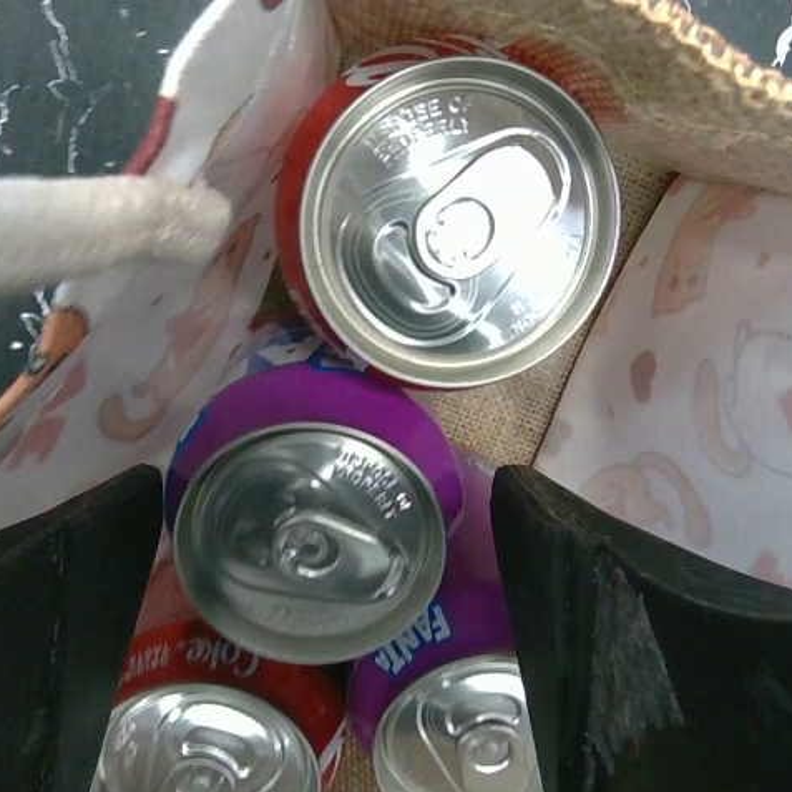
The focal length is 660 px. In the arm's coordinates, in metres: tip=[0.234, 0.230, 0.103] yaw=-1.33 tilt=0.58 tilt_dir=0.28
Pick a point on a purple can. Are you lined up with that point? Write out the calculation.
Purple can: pixel (316, 482)
Where the gripper would land: (327, 478)
Offset right in the image ~ -0.001 m
Offset up in the image ~ 0.010 m
Image right, in the arm's axes = (cos(yaw), sin(yaw)) = (cos(-1.33), sin(-1.33)) = (0.238, -0.971)
Image up, in the arm's axes = (-sin(yaw), cos(yaw)) = (0.971, 0.238)
Move = offset right * image right + offset up * image up = -0.001 * (0.238, -0.971) + 0.010 * (0.971, 0.238) = (0.009, 0.003) m
Target = tip + move = (0.234, 0.230) + (0.009, 0.003) = (0.243, 0.233) m
Distance to move = sqrt(0.009**2 + 0.003**2) = 0.009 m
Lined up (within 0.02 m)? 0.009 < 0.02, so yes
